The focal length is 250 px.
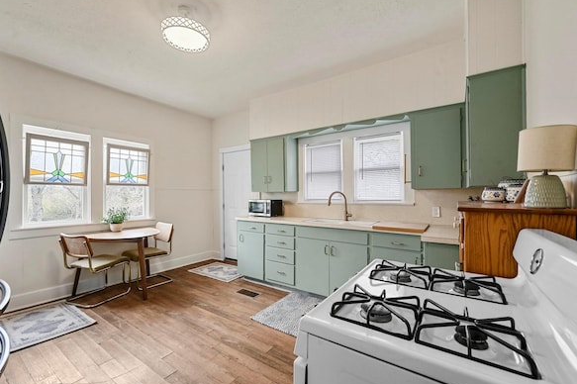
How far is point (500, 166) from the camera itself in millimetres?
1948

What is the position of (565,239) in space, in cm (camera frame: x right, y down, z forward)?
(99, 17, 90)

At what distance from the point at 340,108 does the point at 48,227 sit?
3.90 meters

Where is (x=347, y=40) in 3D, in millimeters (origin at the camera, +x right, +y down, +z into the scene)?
(586, -1507, 2517)

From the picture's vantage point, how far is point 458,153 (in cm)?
249

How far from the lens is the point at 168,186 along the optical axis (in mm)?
4350

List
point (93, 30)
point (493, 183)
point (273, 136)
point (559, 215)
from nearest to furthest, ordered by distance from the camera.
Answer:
point (559, 215)
point (493, 183)
point (93, 30)
point (273, 136)

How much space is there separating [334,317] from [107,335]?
2.57 meters

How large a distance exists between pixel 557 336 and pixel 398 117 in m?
2.58

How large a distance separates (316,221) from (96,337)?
2585 millimetres

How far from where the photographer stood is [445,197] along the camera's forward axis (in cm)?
279

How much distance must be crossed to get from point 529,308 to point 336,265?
2.17 meters

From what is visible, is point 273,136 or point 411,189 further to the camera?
point 273,136

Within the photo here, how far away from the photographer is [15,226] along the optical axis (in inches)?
109

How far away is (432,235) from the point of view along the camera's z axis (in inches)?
89.3

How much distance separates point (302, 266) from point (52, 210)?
10.7 feet

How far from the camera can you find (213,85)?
3516 millimetres

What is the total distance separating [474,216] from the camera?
1.29 metres

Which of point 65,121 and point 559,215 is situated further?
point 65,121

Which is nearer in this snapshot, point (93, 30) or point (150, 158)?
point (93, 30)

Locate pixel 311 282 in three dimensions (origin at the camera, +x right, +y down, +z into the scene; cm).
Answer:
(28, 113, 310)

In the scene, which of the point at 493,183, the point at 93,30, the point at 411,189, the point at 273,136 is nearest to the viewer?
the point at 493,183

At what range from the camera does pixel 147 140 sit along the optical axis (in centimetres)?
403
